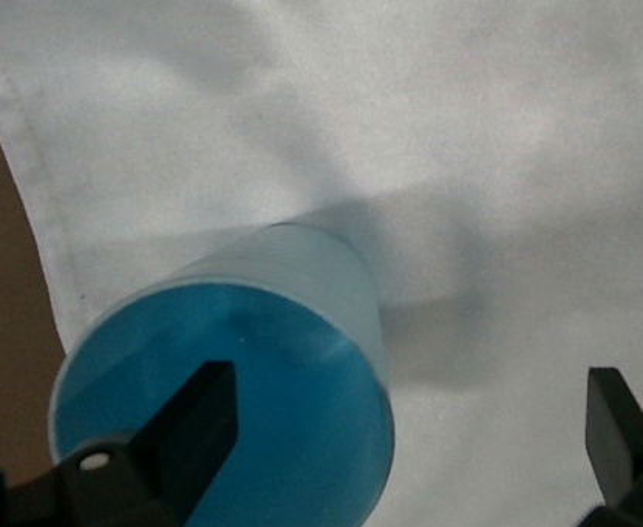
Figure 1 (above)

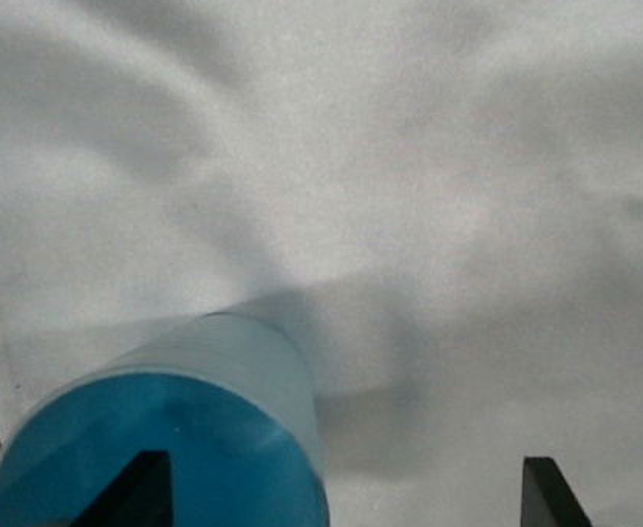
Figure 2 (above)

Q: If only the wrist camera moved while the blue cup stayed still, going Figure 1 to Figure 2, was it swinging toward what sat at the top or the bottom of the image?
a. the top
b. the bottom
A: a
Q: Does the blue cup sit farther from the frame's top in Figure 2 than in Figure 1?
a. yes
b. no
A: a
